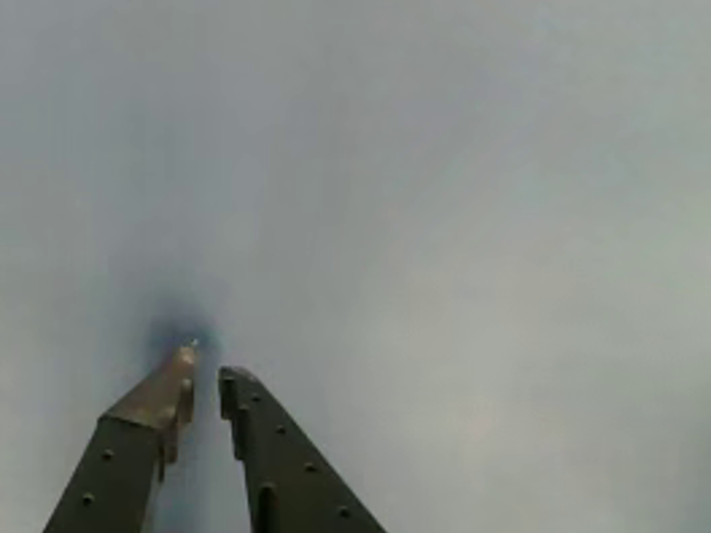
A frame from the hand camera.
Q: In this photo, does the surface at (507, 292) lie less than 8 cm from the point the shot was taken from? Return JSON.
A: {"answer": false}
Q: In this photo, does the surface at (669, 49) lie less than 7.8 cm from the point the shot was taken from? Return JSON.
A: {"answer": false}
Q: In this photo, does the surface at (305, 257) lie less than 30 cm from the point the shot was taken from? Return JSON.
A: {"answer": true}
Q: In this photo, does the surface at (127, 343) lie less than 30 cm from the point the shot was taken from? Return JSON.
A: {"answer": true}
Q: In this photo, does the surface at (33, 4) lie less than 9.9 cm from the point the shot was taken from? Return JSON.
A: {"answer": false}
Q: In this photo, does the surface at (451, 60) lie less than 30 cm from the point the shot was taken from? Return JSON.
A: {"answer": true}
